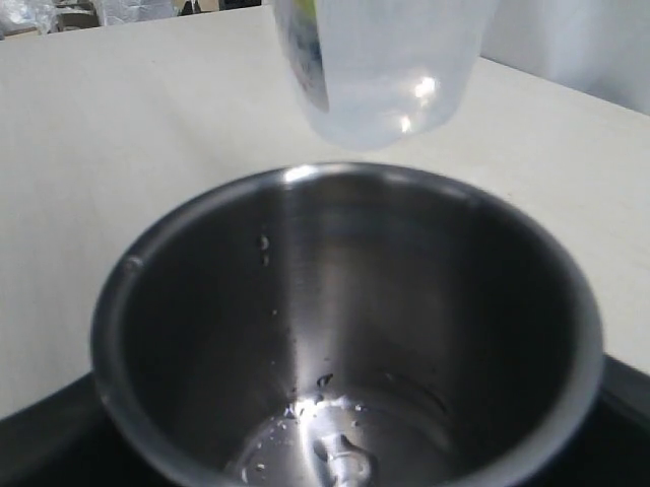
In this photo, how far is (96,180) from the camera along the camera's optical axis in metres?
0.25

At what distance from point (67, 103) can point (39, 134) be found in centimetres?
4.4

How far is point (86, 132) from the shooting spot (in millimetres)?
294

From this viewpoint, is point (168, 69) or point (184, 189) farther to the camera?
point (168, 69)

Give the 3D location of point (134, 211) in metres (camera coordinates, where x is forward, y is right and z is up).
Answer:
(0.230, -0.086, 0.005)

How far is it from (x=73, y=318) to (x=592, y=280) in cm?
19.4

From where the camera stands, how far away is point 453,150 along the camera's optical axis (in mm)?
285

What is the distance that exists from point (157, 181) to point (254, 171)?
0.158 feet

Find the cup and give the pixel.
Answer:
(202,303)

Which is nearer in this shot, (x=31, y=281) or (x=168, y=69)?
(x=31, y=281)

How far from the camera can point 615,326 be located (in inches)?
7.06

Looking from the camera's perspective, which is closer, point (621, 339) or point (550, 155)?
point (621, 339)

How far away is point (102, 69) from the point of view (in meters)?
0.38

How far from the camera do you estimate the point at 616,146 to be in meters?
0.29

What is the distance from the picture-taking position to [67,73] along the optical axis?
1.219 feet

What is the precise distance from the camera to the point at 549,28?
14.45 inches

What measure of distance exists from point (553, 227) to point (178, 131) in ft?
0.69

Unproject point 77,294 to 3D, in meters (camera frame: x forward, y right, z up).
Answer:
(0.185, -0.090, -0.027)
